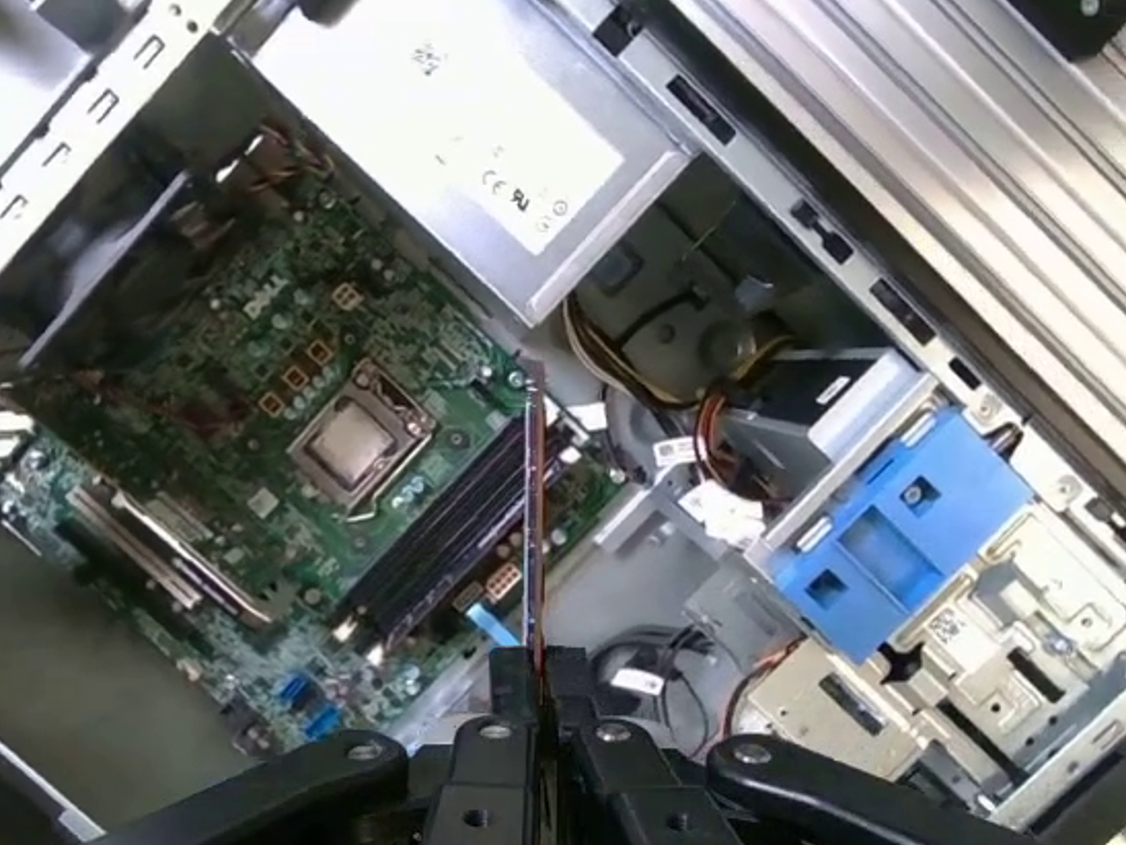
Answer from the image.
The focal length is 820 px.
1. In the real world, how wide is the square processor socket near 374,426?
I'd put it at 6.8 cm.
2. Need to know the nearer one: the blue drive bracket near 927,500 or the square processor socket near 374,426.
The blue drive bracket is the nearer one.
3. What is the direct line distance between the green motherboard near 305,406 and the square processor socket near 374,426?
approx 3.7 cm
